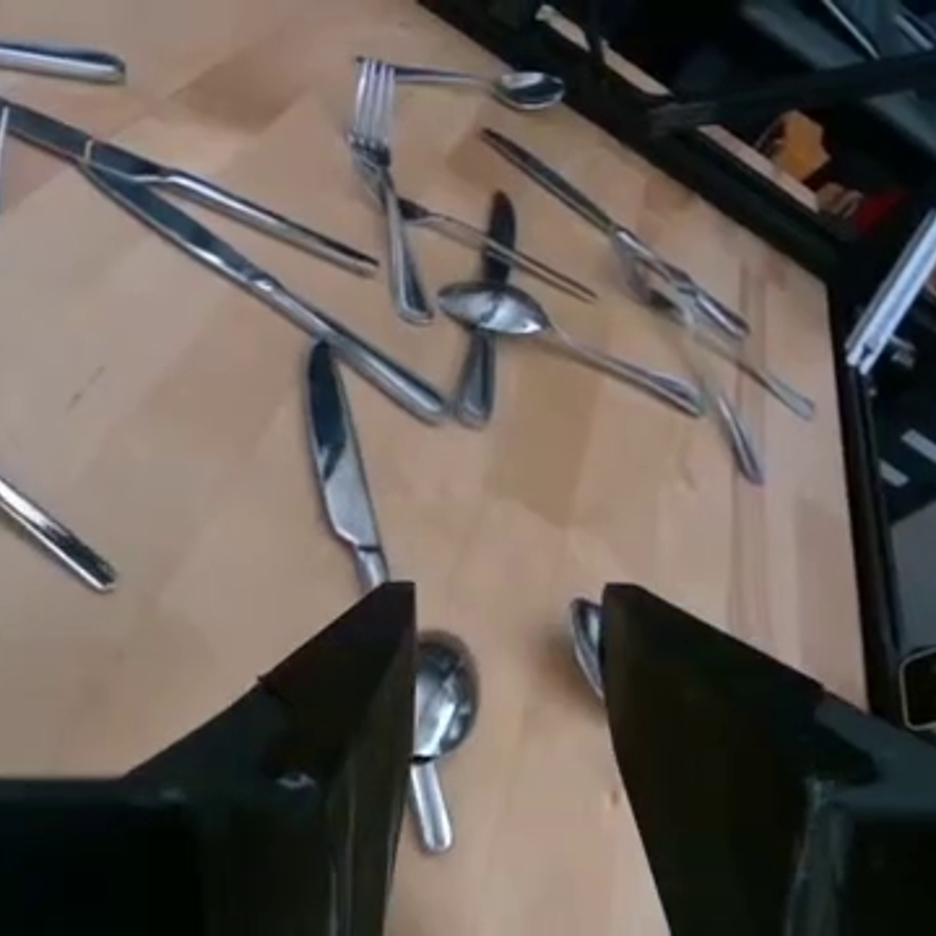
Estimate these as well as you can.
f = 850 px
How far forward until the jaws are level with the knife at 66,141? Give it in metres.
0.323 m
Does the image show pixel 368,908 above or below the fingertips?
below
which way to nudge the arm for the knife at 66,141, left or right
left
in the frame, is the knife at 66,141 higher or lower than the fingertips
higher
